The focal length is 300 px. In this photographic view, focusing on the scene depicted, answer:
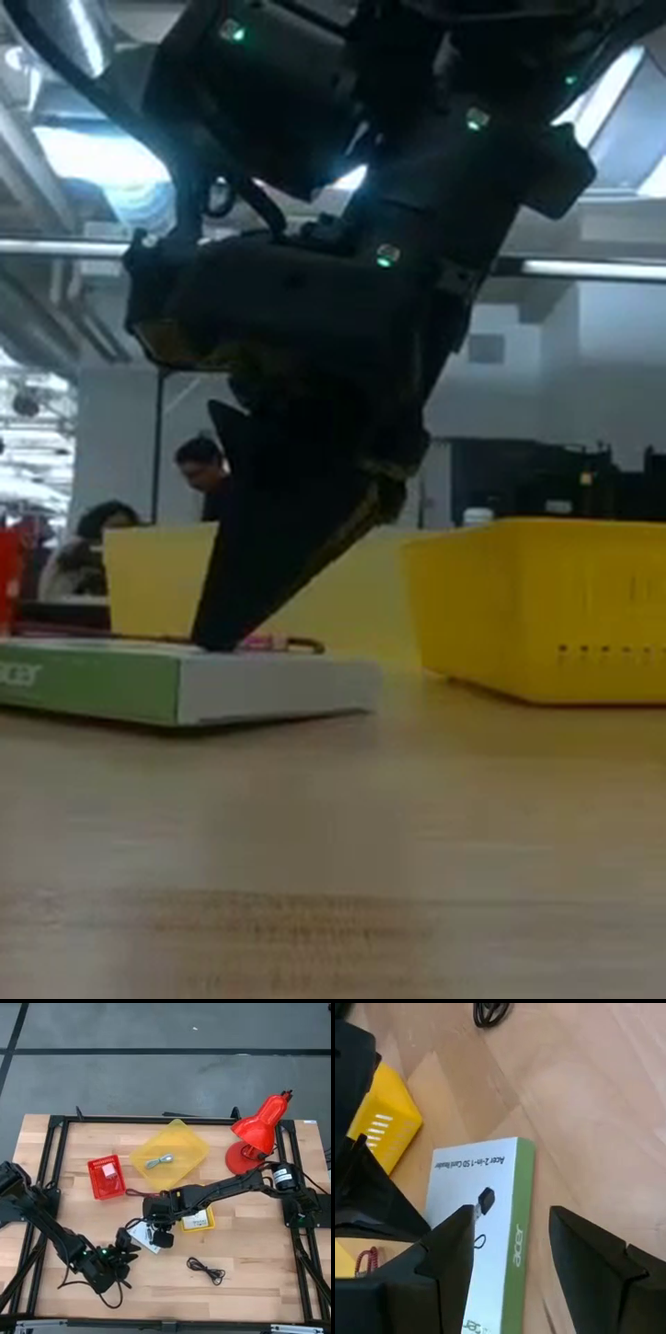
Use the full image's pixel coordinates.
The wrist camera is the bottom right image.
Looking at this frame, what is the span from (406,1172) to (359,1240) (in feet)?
0.328

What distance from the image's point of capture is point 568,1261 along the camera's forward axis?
0.091 m

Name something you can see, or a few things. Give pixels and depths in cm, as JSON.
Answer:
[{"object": "box", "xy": [491, 1224], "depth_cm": 16.8}]

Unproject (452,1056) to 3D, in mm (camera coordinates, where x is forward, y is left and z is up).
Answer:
(256, 42, 97)

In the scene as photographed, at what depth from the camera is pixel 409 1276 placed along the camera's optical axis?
0.188 feet

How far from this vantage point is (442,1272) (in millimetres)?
60

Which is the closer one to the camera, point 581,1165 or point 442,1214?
point 581,1165

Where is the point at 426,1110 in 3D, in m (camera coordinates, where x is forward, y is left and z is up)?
(0.265, 0.067, 0.053)

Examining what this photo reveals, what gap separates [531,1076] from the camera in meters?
0.191

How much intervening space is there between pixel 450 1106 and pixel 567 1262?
18.0 cm

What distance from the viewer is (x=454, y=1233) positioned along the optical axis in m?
0.081

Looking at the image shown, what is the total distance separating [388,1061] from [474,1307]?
29.7 cm

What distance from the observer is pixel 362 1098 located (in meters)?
0.121

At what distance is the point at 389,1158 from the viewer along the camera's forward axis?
10.40 inches

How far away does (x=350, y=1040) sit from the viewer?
0.414 ft

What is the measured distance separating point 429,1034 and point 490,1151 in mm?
176

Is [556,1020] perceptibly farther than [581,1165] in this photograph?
Yes
